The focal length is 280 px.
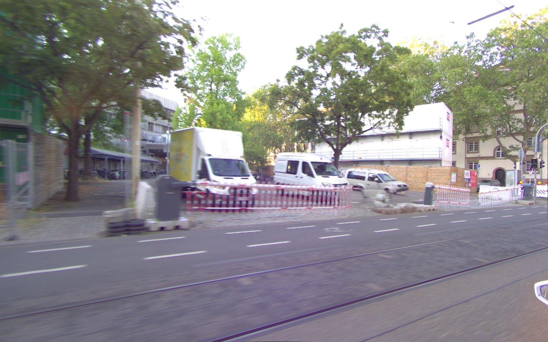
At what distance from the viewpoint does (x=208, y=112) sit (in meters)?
25.0

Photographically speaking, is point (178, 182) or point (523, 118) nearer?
point (178, 182)

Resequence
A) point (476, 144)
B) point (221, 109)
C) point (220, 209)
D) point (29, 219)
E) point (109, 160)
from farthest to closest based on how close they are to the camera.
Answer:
point (476, 144) > point (109, 160) > point (221, 109) > point (220, 209) > point (29, 219)

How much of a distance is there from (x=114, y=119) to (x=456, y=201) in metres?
21.5

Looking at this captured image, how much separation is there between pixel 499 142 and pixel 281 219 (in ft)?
132

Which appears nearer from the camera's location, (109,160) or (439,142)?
(439,142)

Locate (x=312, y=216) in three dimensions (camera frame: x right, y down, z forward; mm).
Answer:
(1240, 1420, 9492)

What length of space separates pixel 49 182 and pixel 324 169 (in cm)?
1231

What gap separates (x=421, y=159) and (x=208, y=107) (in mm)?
22304

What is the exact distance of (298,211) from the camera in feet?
33.5

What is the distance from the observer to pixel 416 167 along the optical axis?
28.7 metres

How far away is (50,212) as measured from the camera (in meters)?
8.57

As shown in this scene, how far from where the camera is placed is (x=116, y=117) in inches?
737

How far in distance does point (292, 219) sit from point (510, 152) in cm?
4135

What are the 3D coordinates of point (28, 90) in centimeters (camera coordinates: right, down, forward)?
(-1088, -348, 1236)

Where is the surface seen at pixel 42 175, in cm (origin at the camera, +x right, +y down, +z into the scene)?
(-866, 9, 1042)

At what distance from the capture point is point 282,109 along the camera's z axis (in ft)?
58.6

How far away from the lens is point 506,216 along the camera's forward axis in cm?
979

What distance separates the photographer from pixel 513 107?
40.7 m

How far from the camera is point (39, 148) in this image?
1000 cm

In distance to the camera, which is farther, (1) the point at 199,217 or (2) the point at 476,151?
(2) the point at 476,151

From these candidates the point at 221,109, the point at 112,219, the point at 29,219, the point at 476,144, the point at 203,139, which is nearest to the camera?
the point at 112,219

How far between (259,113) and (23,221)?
62307 millimetres
